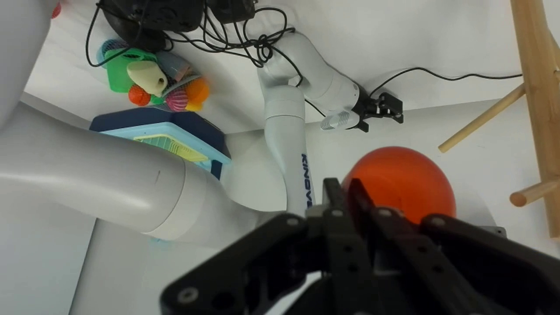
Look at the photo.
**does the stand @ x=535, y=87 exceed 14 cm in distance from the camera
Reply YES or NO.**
YES

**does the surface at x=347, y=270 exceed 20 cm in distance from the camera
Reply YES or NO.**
NO

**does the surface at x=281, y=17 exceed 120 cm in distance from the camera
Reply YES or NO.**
NO

